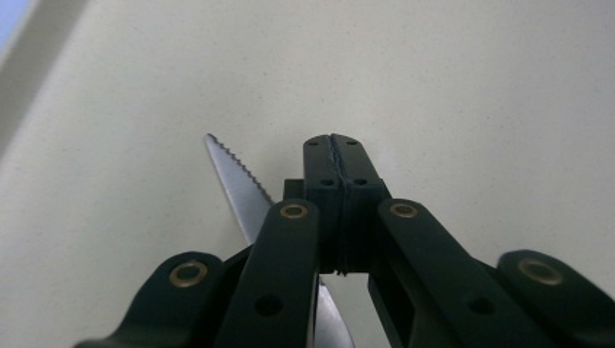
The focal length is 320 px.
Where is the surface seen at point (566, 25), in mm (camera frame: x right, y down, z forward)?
(129, -74, 155)

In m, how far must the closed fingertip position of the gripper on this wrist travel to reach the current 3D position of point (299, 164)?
0.020

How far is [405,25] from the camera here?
143mm

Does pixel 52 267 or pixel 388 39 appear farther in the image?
pixel 388 39

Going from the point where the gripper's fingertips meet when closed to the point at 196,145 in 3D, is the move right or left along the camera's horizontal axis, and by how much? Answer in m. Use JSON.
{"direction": "left", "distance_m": 0.053}

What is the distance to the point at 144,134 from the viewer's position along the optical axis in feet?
0.392

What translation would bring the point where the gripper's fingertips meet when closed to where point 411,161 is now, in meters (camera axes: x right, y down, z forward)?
(0.034, -0.007, 0.021)

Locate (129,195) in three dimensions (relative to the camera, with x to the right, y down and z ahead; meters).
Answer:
(-0.065, 0.008, 0.115)

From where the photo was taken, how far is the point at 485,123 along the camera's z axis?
5.50 inches

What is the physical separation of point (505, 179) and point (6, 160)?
19.5 centimetres

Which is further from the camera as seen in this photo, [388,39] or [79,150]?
[388,39]

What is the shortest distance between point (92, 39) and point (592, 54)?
227 mm

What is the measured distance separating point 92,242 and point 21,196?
2.9 centimetres

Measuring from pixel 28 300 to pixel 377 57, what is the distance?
16.0 cm

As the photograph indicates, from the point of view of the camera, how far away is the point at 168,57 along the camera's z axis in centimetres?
12.5

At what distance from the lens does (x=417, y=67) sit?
14.0 centimetres

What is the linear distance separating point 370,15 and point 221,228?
0.370ft

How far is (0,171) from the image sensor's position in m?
0.110

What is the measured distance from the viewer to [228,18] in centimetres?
13.2

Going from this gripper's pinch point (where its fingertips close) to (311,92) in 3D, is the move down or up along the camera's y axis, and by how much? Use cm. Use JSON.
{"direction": "up", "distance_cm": 3.6}

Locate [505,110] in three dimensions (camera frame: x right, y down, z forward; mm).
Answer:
(90, -29, 142)

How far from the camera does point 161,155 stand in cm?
11.9

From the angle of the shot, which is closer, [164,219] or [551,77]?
[164,219]

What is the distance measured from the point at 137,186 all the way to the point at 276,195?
5.2 centimetres

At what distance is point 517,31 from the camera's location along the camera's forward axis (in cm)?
15.1
